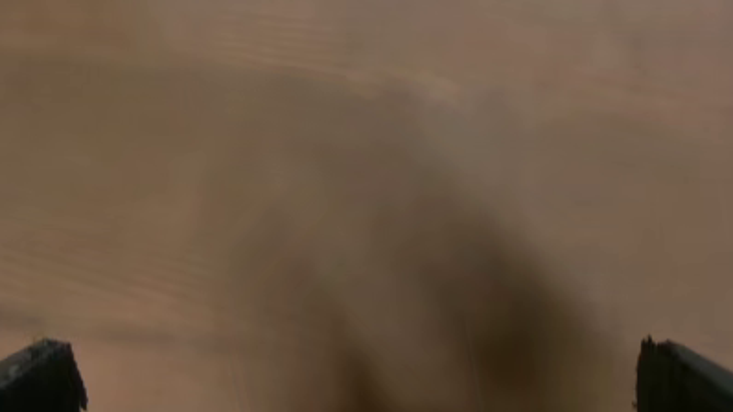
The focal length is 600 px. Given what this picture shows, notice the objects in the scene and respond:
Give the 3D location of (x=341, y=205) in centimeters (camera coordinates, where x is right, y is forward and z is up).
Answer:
(-1.4, 33.2, 0.1)

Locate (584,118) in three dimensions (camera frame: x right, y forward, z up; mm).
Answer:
(129, 355, 52)

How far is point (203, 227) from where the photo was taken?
1.081ft

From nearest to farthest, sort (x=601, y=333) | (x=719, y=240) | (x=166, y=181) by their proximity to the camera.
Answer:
(x=601, y=333) < (x=719, y=240) < (x=166, y=181)

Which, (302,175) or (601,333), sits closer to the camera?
(601,333)

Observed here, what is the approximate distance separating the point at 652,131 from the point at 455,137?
113mm

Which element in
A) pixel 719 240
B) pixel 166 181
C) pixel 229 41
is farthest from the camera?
pixel 229 41

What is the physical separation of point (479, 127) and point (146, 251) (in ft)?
0.665

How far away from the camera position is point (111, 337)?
29.7 cm

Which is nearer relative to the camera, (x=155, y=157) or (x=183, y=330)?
(x=183, y=330)

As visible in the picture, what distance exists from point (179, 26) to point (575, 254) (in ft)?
1.038

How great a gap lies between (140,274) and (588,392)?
0.225m

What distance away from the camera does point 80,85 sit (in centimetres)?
40.3

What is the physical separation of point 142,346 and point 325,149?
14.6cm

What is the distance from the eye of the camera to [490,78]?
38.0 cm

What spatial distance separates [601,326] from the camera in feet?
0.931

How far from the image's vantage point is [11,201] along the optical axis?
0.349m

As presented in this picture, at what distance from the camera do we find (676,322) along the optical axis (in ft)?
0.928

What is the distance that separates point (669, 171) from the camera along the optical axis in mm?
330

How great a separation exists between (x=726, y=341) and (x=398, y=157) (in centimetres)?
18.3

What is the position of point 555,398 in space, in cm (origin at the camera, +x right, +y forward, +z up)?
(8.2, 26.7, -8.3)

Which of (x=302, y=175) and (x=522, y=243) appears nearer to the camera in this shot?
(x=522, y=243)

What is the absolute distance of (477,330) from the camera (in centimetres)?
28.7
